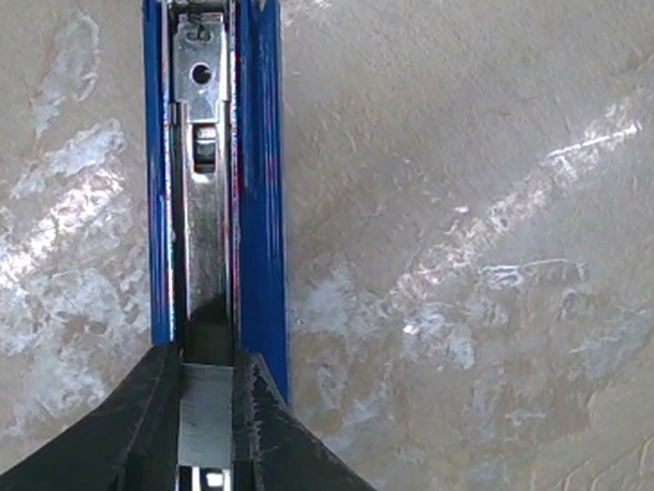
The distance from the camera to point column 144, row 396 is 109 mm.
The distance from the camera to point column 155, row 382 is 116 mm.
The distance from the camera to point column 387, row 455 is 193 mm.
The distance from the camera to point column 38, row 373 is 185 mm.
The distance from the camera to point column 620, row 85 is 177 mm.
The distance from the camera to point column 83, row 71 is 170 mm.
